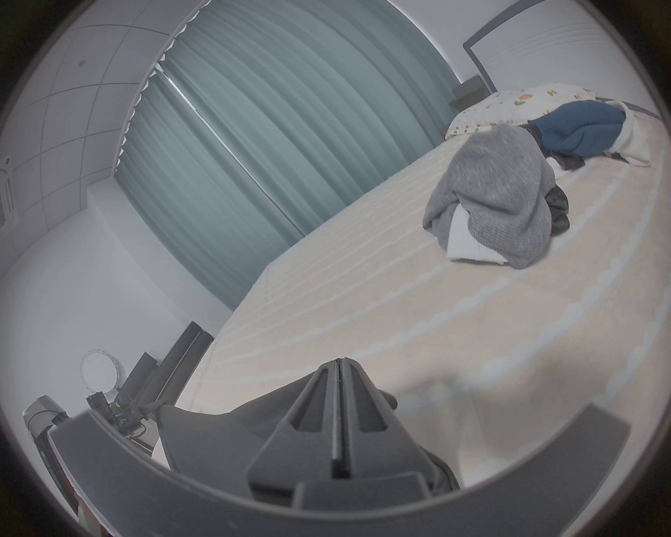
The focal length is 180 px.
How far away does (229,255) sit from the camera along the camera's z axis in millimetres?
1746

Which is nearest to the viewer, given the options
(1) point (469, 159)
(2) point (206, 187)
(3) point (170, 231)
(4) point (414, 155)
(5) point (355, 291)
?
(1) point (469, 159)

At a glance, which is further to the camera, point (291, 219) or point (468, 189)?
point (291, 219)

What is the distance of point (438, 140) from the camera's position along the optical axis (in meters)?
1.02

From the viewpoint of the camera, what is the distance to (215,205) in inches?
56.97

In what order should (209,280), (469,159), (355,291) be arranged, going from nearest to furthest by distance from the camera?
1. (469,159)
2. (355,291)
3. (209,280)

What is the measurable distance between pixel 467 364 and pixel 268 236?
164.9 cm

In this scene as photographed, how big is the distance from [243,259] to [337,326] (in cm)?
174.3

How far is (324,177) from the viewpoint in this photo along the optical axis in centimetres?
123.1

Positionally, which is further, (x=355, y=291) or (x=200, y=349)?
(x=200, y=349)

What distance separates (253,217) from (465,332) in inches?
65.50

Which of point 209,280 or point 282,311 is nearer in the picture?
point 282,311

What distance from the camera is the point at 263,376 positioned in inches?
12.67

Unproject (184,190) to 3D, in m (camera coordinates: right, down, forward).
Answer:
(-1.472, -0.761, 1.352)

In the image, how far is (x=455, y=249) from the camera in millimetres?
207

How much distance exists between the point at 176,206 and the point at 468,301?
231.1 cm

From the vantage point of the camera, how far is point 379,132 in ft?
3.39

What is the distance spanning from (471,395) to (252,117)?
1698 millimetres

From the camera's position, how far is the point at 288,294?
59.0cm

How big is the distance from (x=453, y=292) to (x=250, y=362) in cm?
46.4

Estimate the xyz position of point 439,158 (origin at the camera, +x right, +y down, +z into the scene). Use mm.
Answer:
(442, -465, 626)

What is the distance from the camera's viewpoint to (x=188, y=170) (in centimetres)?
124.6

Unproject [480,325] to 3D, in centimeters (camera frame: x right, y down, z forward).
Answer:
(14.2, 5.6, 14.3)
